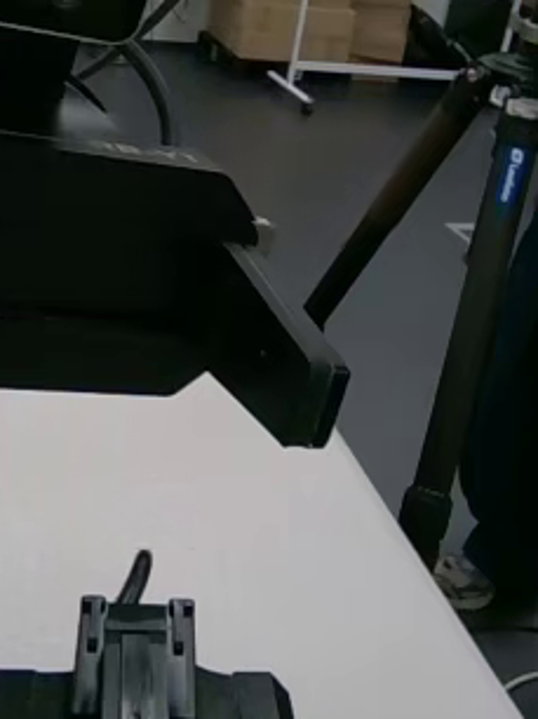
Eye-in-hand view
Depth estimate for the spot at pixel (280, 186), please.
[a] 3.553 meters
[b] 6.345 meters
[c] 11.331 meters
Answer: a
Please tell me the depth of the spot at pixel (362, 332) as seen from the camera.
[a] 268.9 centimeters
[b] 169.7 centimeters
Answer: a
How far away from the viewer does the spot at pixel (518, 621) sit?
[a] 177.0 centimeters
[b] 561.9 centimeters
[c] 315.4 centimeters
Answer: a
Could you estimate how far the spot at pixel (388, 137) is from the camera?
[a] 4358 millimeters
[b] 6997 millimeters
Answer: a
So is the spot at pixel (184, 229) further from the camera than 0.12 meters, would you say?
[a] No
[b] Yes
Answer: b
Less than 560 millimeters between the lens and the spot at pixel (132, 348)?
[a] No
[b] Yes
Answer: b
